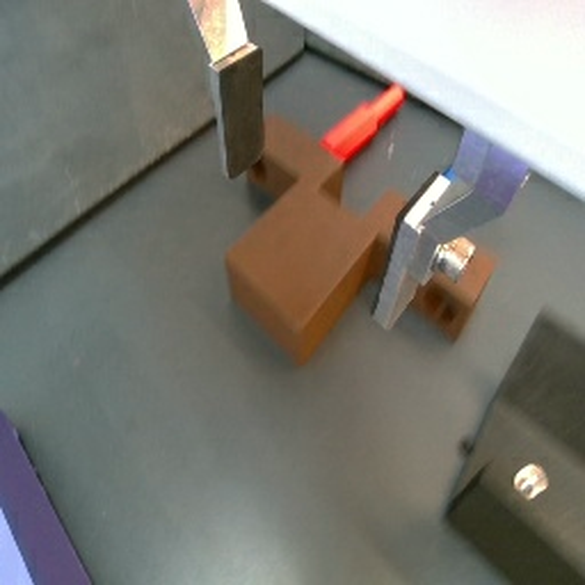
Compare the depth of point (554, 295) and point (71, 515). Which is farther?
point (554, 295)
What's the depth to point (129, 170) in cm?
approximately 28.2 centimetres
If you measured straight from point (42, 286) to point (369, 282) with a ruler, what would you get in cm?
approximately 22.0 centimetres
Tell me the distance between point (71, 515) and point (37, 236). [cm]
approximately 15.3 centimetres
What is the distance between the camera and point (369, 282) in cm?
approximately 23.3 centimetres
